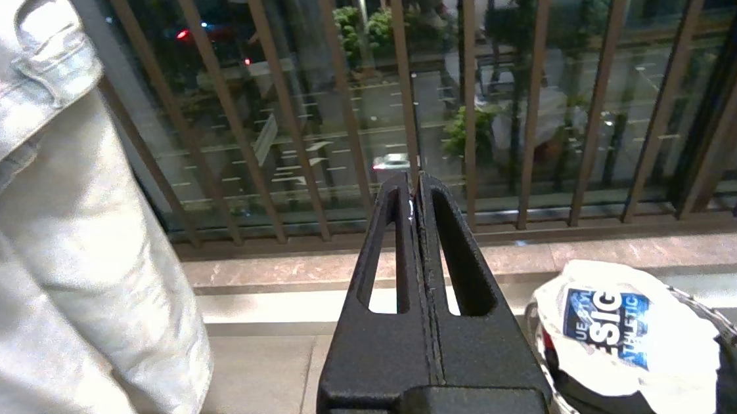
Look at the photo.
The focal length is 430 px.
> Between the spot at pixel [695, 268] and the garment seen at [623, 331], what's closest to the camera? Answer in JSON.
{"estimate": "garment seen at [623, 331]"}
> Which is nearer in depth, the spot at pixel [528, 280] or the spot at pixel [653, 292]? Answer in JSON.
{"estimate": "spot at pixel [653, 292]"}
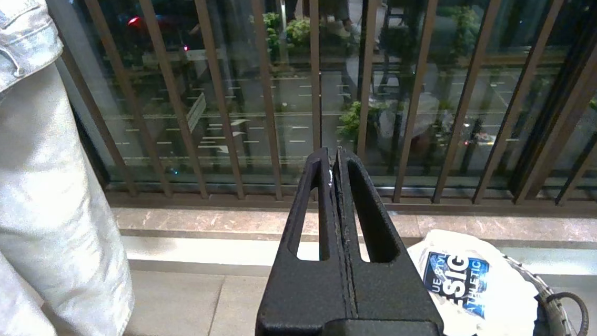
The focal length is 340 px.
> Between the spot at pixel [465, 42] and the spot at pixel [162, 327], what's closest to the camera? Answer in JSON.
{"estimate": "spot at pixel [465, 42]"}
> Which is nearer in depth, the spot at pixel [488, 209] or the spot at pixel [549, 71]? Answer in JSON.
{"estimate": "spot at pixel [549, 71]"}
